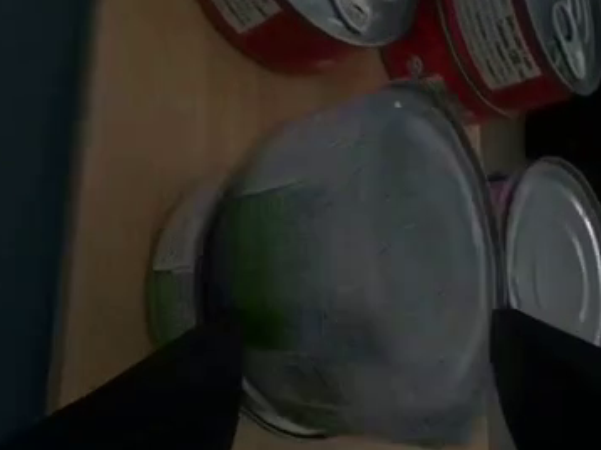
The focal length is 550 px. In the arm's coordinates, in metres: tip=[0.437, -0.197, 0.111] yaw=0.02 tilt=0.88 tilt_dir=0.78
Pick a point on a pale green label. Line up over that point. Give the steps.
Pale green label: pixel (264, 269)
Where the gripper would land: (365, 330)
Error right in the image: about -0.016 m
Error up in the image: about 0.012 m
Image right, in the arm's axes = (cos(yaw), sin(yaw)) = (cos(0.02), sin(0.02)) = (1.000, 0.020)
Image up, in the arm's axes = (-sin(yaw), cos(yaw)) = (-0.020, 1.000)
Move = error right * image right + error up * image up = -0.016 * (1.000, 0.020) + 0.012 * (-0.020, 1.000) = (-0.016, 0.012) m
Goal = tip + move = (0.437, -0.197) + (-0.016, 0.012) = (0.421, -0.185) m
Length of the move = sqrt((-0.016)^2 + 0.012^2) = 0.02000 m
Lined up already (within 0.02 m)? 0.02000 >= 0.02, so no
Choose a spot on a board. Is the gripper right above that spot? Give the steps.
Board: pixel (118, 185)
Where the gripper would land: (365, 330)
Error right in the image: about -0.025 m
Error up in the image: about 0.043 m
Image right, in the arm's axes = (cos(yaw), sin(yaw)) = (cos(0.02), sin(0.02)) = (1.000, 0.020)
Image up, in the arm's axes = (-sin(yaw), cos(yaw)) = (-0.020, 1.000)
Move = error right * image right + error up * image up = -0.025 * (1.000, 0.020) + 0.043 * (-0.020, 1.000) = (-0.026, 0.042) m
Goal = tip + move = (0.437, -0.197) + (-0.026, 0.042) = (0.411, -0.155) m
Length of the move = sqrt((-0.026)^2 + 0.042^2) = 0.049 m
Lined up (within 0.02 m)? 0.049 >= 0.02, so no
